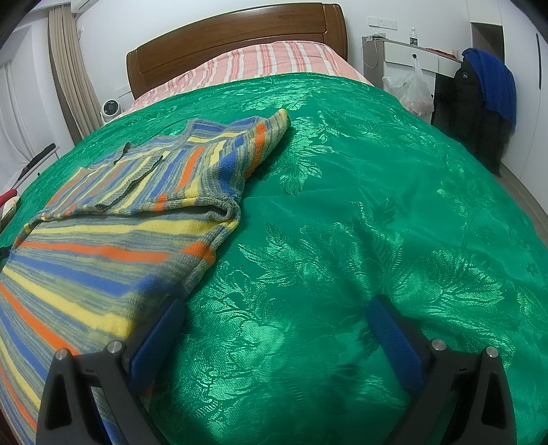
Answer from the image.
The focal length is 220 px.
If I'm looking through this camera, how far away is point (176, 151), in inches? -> Roughly 9.2 inches from the viewpoint.
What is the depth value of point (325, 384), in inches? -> Point (325, 384) sits about 2.5 inches away.
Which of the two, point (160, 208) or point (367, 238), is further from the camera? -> Point (160, 208) is farther.
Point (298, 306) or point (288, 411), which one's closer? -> Point (288, 411), it seems.
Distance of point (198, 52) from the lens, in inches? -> 47.8 inches from the camera.
